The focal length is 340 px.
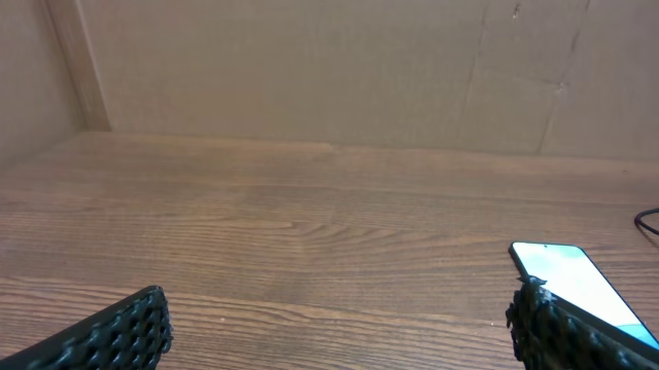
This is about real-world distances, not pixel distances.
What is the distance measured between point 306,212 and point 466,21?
0.38 meters

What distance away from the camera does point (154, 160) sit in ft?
1.81

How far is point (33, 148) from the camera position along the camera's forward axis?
0.58 meters

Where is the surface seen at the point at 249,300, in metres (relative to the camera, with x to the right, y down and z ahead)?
(-0.074, 0.105, 0.305)

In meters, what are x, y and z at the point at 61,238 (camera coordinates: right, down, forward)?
(-0.306, 0.060, 0.376)

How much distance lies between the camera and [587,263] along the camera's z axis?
0.34 meters

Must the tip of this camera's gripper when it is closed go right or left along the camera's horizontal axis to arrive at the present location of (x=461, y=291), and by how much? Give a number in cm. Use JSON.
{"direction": "right", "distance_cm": 12.6}

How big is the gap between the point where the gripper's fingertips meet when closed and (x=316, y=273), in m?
0.25

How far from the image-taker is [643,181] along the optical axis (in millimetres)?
507

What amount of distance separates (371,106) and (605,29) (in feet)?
1.20

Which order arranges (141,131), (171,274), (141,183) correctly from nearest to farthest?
(171,274)
(141,183)
(141,131)

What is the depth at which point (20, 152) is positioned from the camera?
563mm

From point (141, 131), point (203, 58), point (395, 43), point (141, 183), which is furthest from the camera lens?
point (141, 131)

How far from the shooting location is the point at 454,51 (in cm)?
53.2

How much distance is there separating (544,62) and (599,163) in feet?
0.66

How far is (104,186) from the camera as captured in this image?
478 millimetres

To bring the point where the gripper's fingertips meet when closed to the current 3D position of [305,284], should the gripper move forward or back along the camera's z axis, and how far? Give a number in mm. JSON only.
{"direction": "forward", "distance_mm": 228}

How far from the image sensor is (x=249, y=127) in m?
0.63

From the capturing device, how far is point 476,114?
57.6 centimetres

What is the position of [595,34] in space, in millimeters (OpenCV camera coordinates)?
(401, -230, 501)

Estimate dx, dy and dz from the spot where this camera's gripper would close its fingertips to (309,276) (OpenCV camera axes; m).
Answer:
(-0.020, 0.057, 0.236)

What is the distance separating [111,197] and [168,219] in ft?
0.36

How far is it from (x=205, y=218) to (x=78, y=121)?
0.46m

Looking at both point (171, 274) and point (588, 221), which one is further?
point (588, 221)

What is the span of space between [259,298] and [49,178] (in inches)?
16.54

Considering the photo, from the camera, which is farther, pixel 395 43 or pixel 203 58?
pixel 203 58

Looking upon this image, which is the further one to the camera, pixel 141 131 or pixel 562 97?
pixel 141 131
